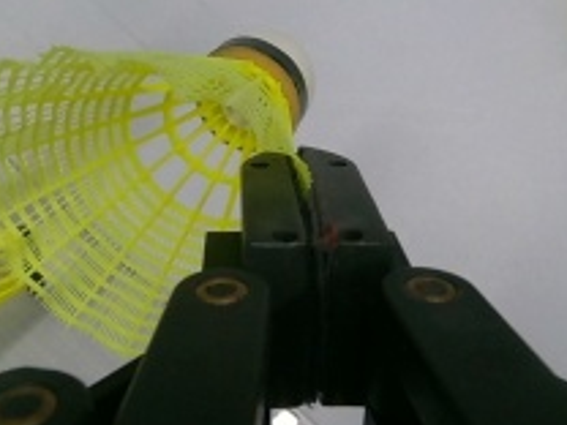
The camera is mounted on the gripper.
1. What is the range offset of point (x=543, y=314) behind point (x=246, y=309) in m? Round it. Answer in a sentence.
Subtracting the depth of point (x=246, y=309) from that of point (x=543, y=314) gives 0.20 m.
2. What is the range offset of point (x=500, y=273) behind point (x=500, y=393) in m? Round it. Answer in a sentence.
Subtracting the depth of point (x=500, y=393) from that of point (x=500, y=273) gives 0.21 m.
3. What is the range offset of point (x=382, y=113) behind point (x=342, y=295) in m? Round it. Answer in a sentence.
Subtracting the depth of point (x=342, y=295) from that of point (x=382, y=113) gives 0.18 m.
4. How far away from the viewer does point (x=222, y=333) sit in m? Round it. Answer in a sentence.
From the lens, point (x=222, y=333) is about 0.07 m away.
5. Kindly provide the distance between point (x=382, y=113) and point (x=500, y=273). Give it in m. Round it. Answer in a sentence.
The estimated distance from point (x=500, y=273) to point (x=382, y=113) is 0.09 m.
